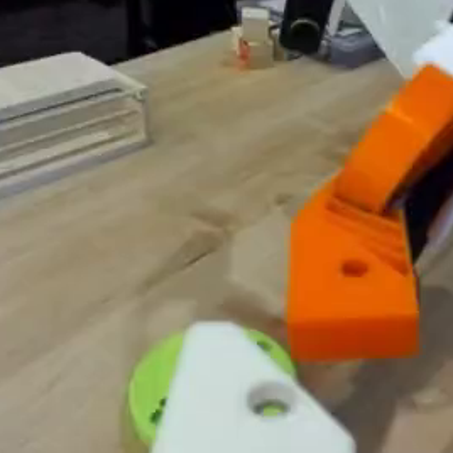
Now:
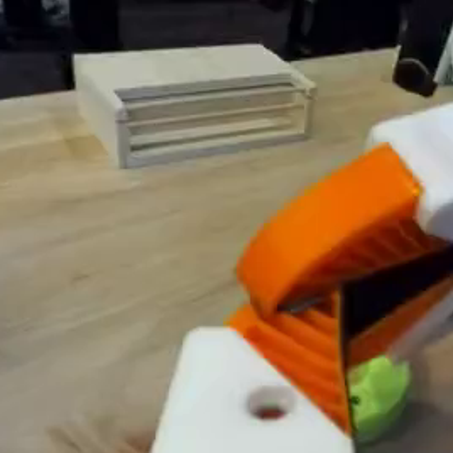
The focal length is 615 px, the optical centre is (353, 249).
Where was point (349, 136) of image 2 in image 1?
[197, 131]
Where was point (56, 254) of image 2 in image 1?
out of view
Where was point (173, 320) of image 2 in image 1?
[31, 377]
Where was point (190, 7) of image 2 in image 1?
[12, 16]
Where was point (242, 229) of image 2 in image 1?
[93, 257]
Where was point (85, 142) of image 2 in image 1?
out of view
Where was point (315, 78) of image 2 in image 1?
[143, 78]
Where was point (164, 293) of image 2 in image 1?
[14, 349]
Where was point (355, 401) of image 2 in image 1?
hidden
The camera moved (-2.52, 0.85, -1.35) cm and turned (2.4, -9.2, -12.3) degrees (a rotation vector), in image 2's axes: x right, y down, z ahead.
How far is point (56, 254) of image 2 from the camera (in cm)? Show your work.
In image 1: out of view, so can't triangulate
Depth ~ 40.8 cm
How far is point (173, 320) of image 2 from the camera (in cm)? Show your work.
In image 1: (31, 377)
Lens distortion: small
Without the rotation = (31, 377) rotated by (-2.4, 9.2, 12.3) degrees = (125, 337)
Disparity in x = 125 - 173 = -48 px
Pixels from centre = 125 - 353 = -228 px
Depth = (focal length * move right - pixels from centre * move ahead) / disparity = (615 * (-2.52) - (-228) * (-1.35)) / (-48) = (-1549.8 - 307.8) / (-48) = -1857.6 / (-48) = 38.7 cm
